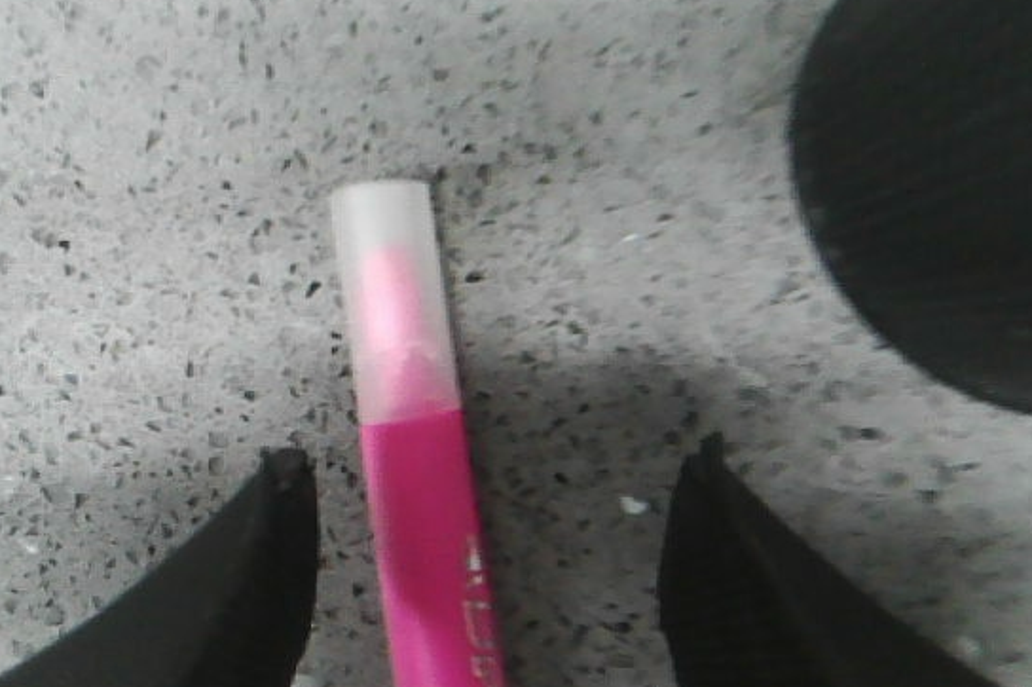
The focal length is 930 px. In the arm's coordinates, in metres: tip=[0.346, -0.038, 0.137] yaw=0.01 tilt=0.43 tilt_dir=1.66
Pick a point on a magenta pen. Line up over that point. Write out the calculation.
Magenta pen: at (425, 520)
Going straight down, the gripper lands at: (496, 481)
Gap right in the picture ≈ -0.010 m
Gap up in the picture ≈ -0.004 m
Picture right, in the arm's axes = (cos(yaw), sin(yaw)) = (cos(0.01), sin(0.01)) = (1.000, 0.010)
Picture up, in the arm's axes = (-sin(yaw), cos(yaw)) = (-0.010, 1.000)
Move = gap right × picture right + gap up × picture up = -0.010 × (1.000, 0.010) + (-0.004) × (-0.010, 1.000) = (-0.010, -0.004) m
Goal = tip + move = (0.346, -0.038) + (-0.010, -0.004) = (0.336, -0.042) m
Length of the move = √((-0.010)² + (-0.004)²) = 0.011 m
Lined up to begin with (within 0.02 m)? 0.011 < 0.02, so yes
